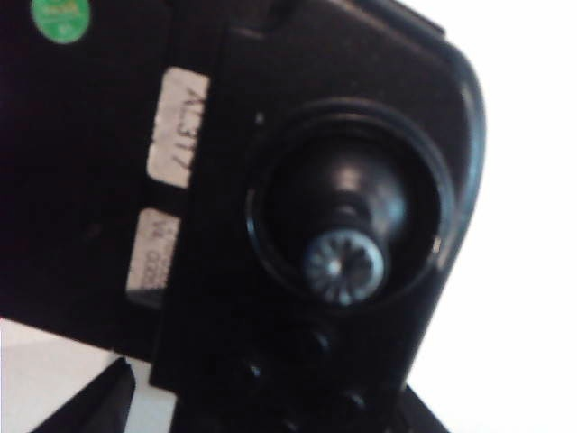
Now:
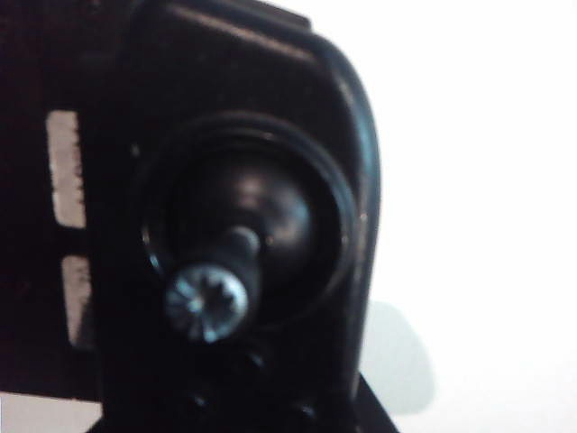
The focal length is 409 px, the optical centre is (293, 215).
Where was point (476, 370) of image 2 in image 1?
[521, 394]
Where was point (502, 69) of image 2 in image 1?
out of view
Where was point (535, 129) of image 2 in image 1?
out of view
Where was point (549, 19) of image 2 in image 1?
out of view
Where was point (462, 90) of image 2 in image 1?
out of view
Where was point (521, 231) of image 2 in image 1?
out of view
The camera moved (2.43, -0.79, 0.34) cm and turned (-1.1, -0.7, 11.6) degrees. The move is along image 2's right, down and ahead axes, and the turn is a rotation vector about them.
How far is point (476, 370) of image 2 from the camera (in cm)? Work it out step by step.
Same point in image 1: (521, 394)
Lens distortion: small
Without the rotation = (521, 394) rotated by (1.1, 0.7, -11.6) degrees = (557, 336)
Disparity in x = 557 - 476 = 81 px
Pixels from centre = 557 - 293 = 264 px
Depth = (focal length * move right - pixels from centre * move ahead) / disparity = (409 * 2.43 - 264 * 0.34) / 81 = (993.87 - 89.76) / 81 = 904.11 / 81 = 11.2 cm
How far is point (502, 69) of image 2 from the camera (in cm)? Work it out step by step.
Same point in image 1: out of view, so can't triangulate
Estimated depth ≈ 8.6 cm
